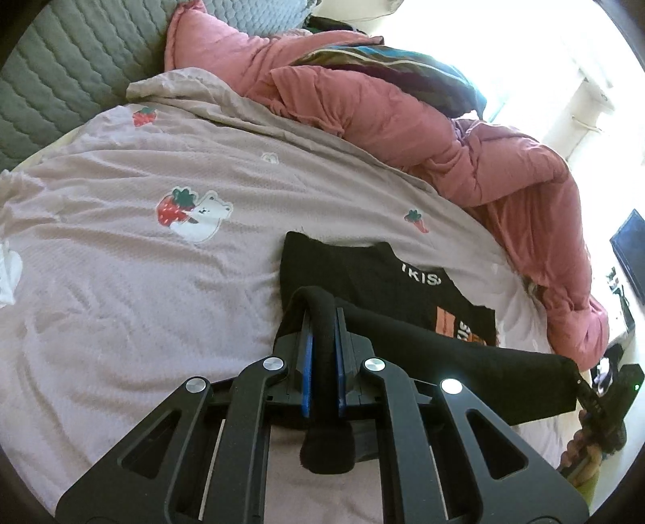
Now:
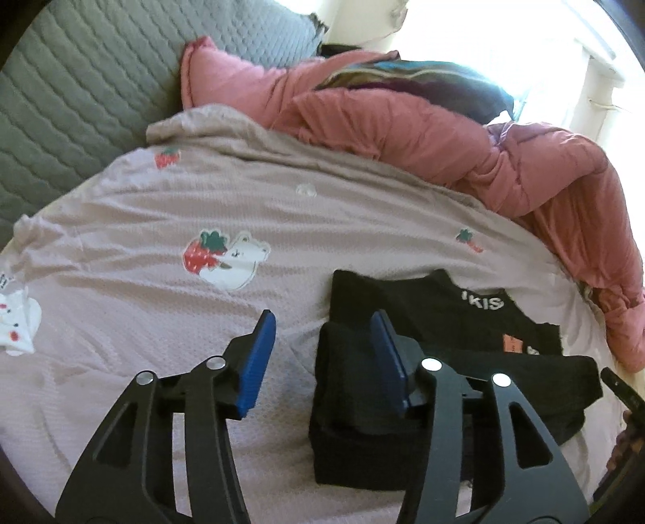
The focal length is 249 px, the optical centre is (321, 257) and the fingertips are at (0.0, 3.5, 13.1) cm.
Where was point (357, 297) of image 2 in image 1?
[305, 257]
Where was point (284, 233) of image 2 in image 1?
[247, 195]
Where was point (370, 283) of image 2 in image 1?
[318, 246]
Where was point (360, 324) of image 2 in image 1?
[308, 280]
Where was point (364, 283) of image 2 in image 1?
[313, 246]
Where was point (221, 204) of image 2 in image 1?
[193, 165]
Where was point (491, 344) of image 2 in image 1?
[425, 315]
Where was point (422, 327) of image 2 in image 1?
[361, 292]
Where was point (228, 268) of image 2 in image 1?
[195, 222]
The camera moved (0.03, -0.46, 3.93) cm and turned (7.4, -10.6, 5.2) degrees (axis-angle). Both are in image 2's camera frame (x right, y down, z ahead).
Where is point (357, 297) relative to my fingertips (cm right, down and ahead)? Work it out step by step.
In image 1: (305, 257)
Lens distortion: small
Without the rotation = (305, 257) rotated by (-7.4, 10.6, -5.2) degrees = (353, 289)
Shift in y = 289 - 297 = -8 px, too small to triangulate
Estimated depth ≈ 24.2 cm
Right of the camera = (x - centre x) * depth / focal length = (357 - 321) * 24.2 / 249 = 3.5 cm
Down from the camera = (y - centre y) * depth / focal length = (297 - 257) * 24.2 / 249 = 3.9 cm
Offset = (right, down, depth) - fingertips = (3.5, 3.9, 24.2) - (0.0, 3.5, 13.1) = (3.5, 0.4, 11.1) cm
Is that point where the fingertips would close? no
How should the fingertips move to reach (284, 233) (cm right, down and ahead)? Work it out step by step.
In image 1: (247, 195)
Lens distortion: small
Without the rotation = (247, 195) rotated by (-7.4, 10.6, -5.2) degrees = (293, 234)
Shift in x = 293 - 284 = 9 px, too small to triangulate
Estimated depth ≈ 30.4 cm
Right of the camera = (x - centre x) * depth / focal length = (284 - 321) * 30.4 / 249 = -4.5 cm
Down from the camera = (y - centre y) * depth / focal length = (233 - 257) * 30.4 / 249 = -2.9 cm
Offset = (right, down, depth) - fingertips = (-4.5, -2.9, 30.4) - (0.0, 3.5, 13.1) = (-4.5, -6.4, 17.3) cm
Is that point where the fingertips would close? no
